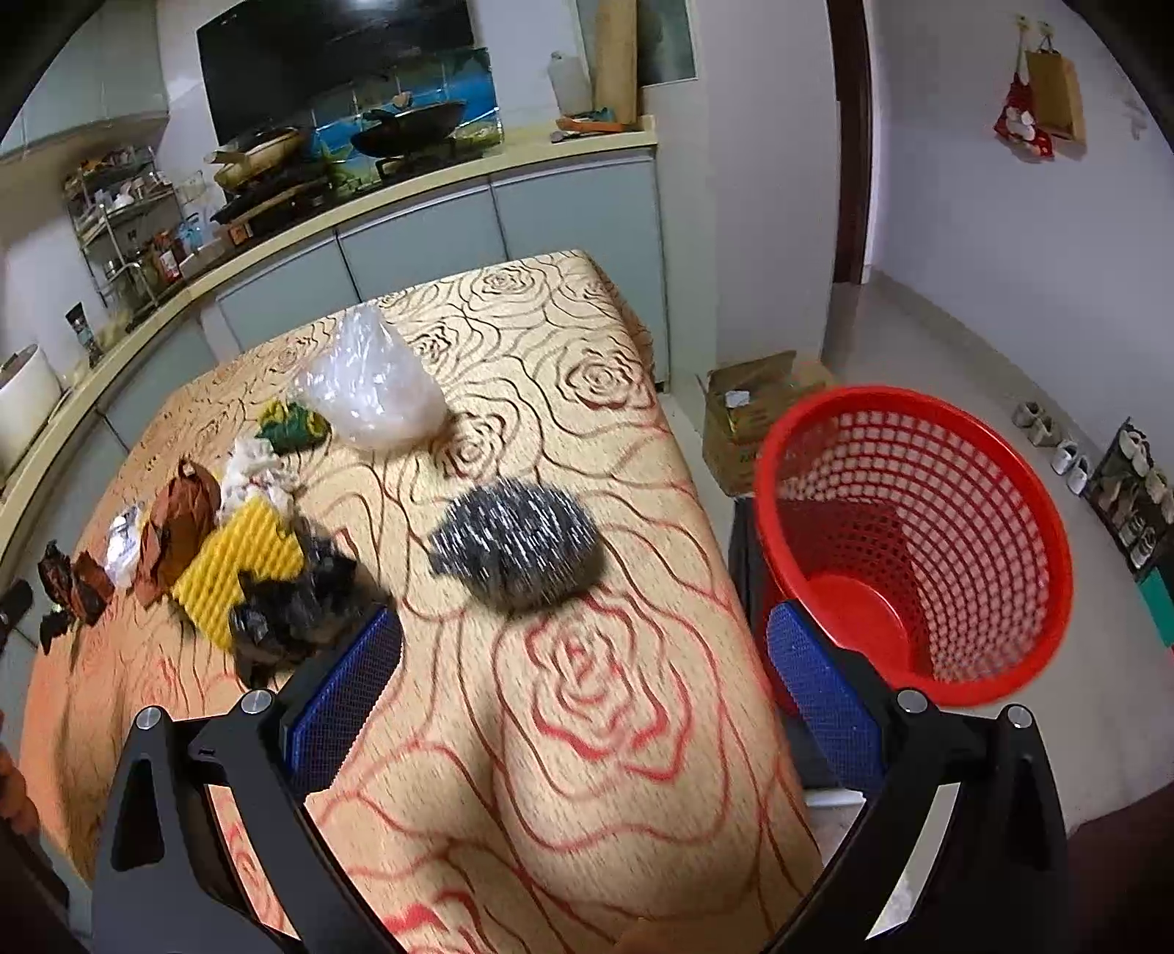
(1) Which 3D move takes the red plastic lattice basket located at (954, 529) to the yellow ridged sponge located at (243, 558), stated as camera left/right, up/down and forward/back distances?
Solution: Left by 17.4 inches, down by 0.1 inches, back by 2.7 inches
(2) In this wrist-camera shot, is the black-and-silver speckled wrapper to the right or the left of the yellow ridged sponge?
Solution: Right
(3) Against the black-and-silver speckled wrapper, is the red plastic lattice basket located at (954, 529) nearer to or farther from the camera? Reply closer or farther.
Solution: Farther
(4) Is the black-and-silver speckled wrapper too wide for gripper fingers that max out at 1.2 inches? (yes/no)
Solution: Yes
